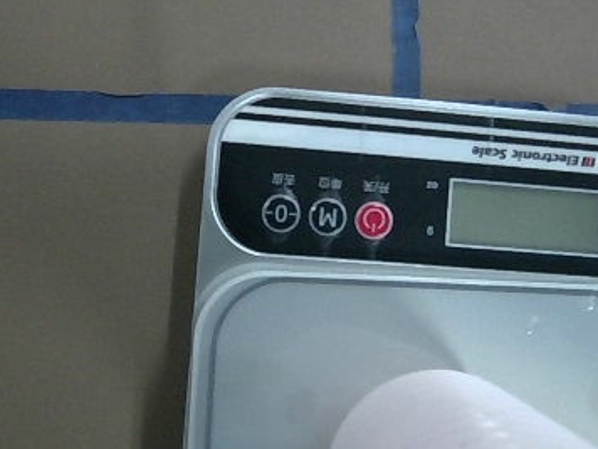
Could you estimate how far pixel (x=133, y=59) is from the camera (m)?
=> 0.251 m
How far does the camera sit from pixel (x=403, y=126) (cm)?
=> 24.5 cm
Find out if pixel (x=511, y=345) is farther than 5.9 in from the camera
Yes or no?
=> yes
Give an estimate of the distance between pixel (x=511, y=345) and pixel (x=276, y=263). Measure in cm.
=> 7.4 cm
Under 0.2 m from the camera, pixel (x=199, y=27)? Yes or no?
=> no
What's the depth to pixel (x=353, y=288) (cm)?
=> 23.1 cm
